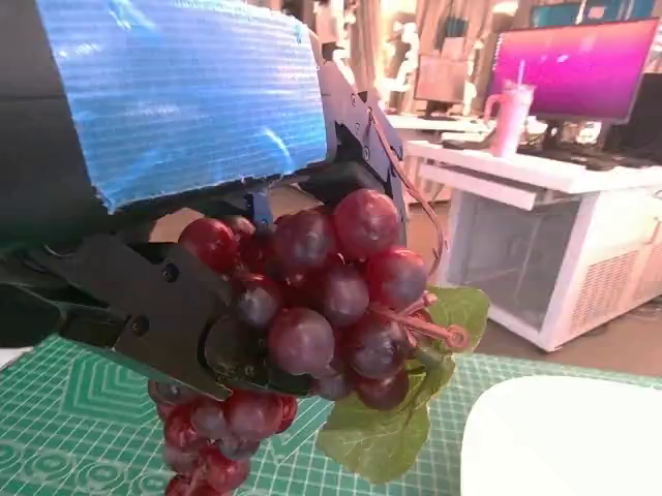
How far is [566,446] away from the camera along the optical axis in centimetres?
26.1

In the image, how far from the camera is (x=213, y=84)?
0.065m

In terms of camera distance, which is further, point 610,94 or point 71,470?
point 610,94

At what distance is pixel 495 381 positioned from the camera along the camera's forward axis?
351 millimetres

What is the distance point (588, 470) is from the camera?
0.255m

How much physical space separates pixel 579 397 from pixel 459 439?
3.33 inches

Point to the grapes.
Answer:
(316, 311)

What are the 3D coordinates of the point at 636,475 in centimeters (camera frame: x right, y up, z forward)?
(19.3, -14.2, 25.3)

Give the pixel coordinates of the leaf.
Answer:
(397, 423)

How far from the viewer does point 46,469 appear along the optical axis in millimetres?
233

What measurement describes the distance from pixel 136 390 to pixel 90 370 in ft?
0.154

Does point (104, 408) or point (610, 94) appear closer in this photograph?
point (104, 408)

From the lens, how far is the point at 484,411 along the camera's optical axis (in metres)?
0.239

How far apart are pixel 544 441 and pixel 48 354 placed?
37.7 centimetres

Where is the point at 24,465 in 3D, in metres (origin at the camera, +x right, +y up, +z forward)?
(-0.177, -0.125, 0.234)

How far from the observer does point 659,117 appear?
5.080ft

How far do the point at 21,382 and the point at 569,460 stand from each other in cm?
38.6

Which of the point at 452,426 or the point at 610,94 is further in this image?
the point at 610,94

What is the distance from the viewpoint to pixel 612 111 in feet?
5.096
